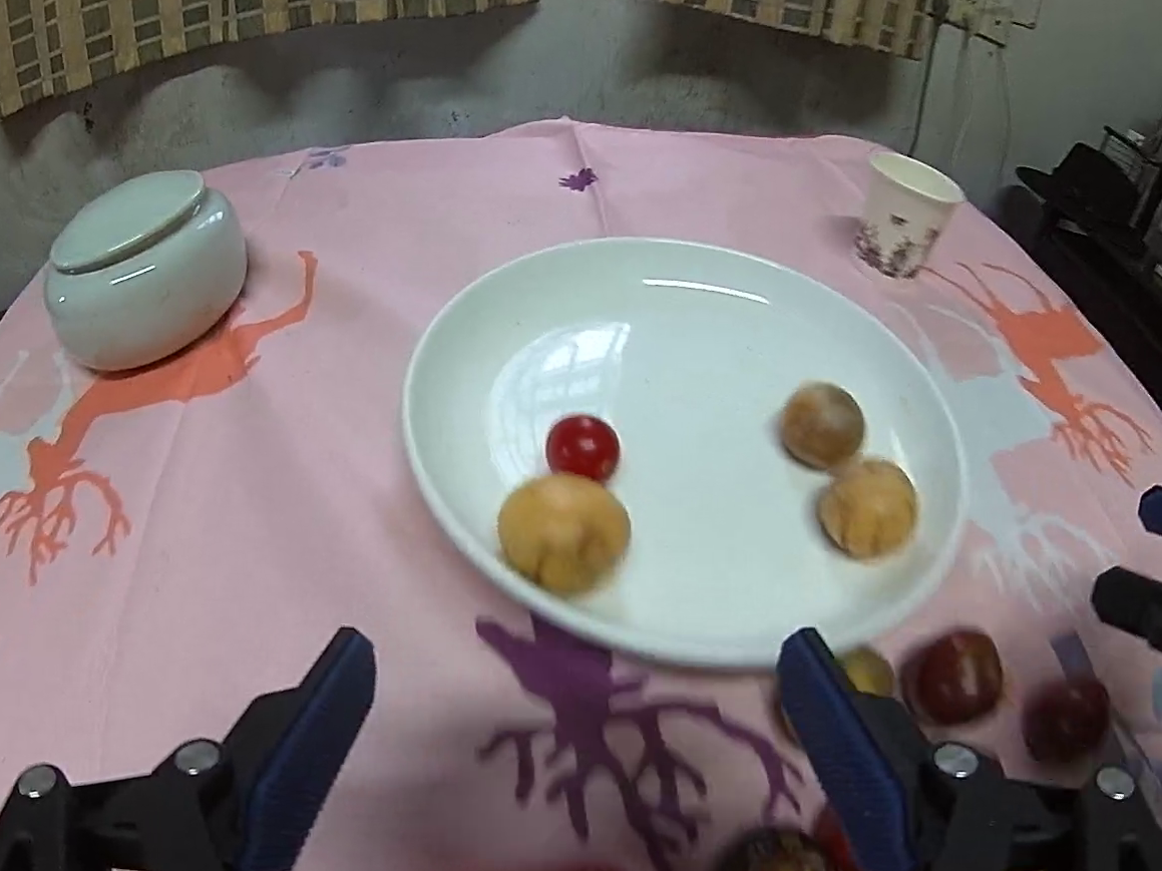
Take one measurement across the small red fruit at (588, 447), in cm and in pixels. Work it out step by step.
Physical span ~ 3.0 cm
Endpoints: (546, 437), (620, 455)
Apparent span = sqrt((620 - 546)**2 + (455 - 437)**2) = 76 px
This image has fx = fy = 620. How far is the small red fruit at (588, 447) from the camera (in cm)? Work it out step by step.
Distance from the camera = focal length * physical span / apparent span = 620 * 3.0 / 76 = 24.5 cm
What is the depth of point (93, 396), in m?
0.28
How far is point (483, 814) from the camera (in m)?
0.17
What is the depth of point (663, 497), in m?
0.26
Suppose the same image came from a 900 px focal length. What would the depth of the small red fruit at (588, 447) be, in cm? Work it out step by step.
Distance from the camera = focal length * physical span / apparent span = 900 * 3.0 / 76 = 35.5 cm
